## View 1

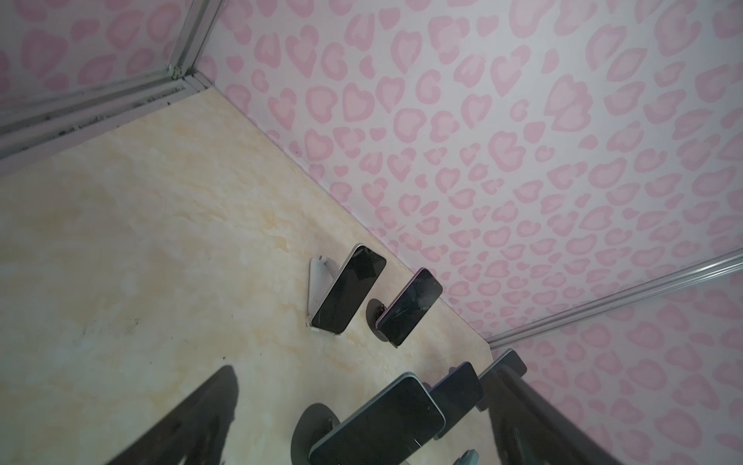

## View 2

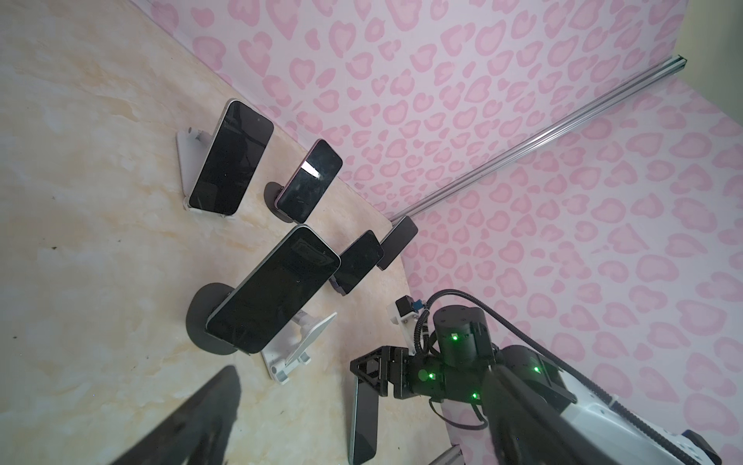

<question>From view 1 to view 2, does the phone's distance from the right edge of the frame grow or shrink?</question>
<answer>Grow.</answer>
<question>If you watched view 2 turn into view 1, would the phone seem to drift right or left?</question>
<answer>Right.</answer>
